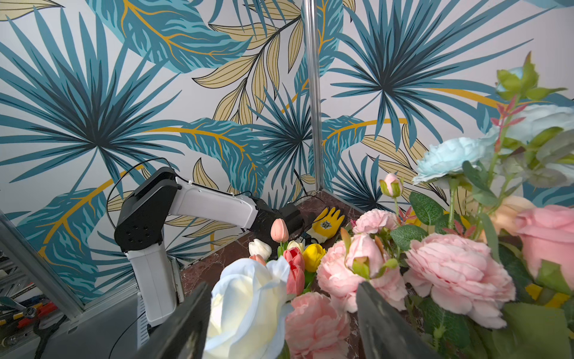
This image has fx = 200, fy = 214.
1. With fake shallow focus locked on the nearest part of the scene, which of the pink peony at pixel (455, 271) or the pale pink bloom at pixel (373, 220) would look crisper?
a. the pink peony
b. the pale pink bloom
a
2. Between the pink peony and the image centre, which has the larger pixel x-coordinate, the object or the centre?
a. the centre
b. the object
b
3. If I poke the pink peony on its left side, will it slide toward the centre of the photo?
a. no
b. yes
a
4. If the gripper sweeps from the far right of the camera view to the far left, does it pass the pale pink bloom before or after passing its current position?
a. after
b. before
b
